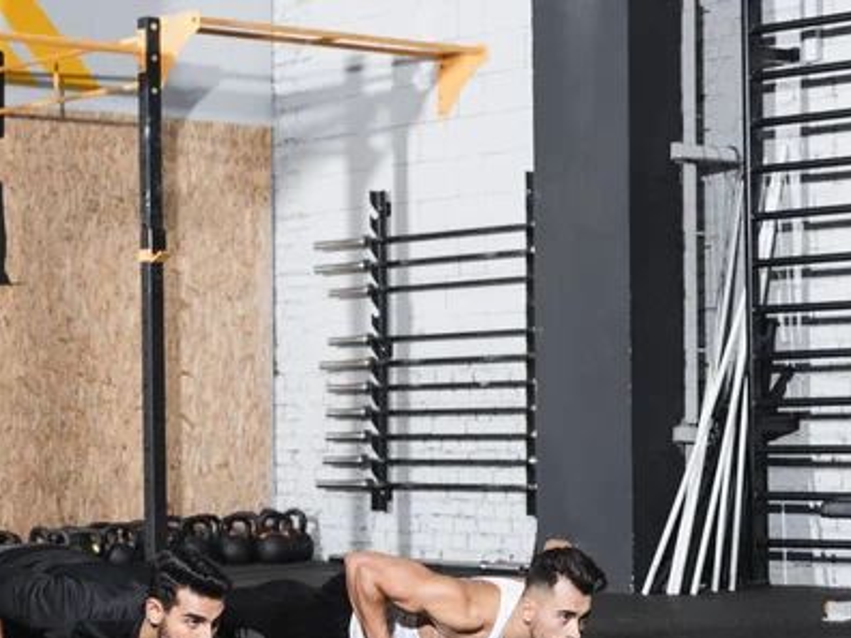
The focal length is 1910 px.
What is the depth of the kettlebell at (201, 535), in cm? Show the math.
Edges: (212, 514), (212, 559)
Physical size ≈ 22.0 cm
Apparent size = 559 − 514 = 45 px
Depth = focal length × physical size ÷ apparent size = 1910 × 22.0 ÷ 45 = 933.8 cm
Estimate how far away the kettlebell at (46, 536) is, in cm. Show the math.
Edges: (28, 534), (68, 537)
Physical size ≈ 18.7 cm
Apparent size = √((68 − 28)² + (537 − 534)²) = 40 px
Depth = focal length × physical size ÷ apparent size = 1910 × 18.7 ÷ 40 = 892.9 cm
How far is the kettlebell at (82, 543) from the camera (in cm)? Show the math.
Edges: (65, 541), (102, 541)
Physical size ≈ 17.2 cm
Apparent size = 102 − 65 = 37 px
Depth = focal length × physical size ÷ apparent size = 1910 × 17.2 ÷ 37 = 887.9 cm
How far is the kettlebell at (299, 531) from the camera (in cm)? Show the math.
Edges: (295, 508), (304, 561)
Physical size ≈ 27.6 cm
Apparent size = √((304 − 295)² + (561 − 508)²) = 54 px
Depth = focal length × physical size ÷ apparent size = 1910 × 27.6 ÷ 54 = 976.2 cm
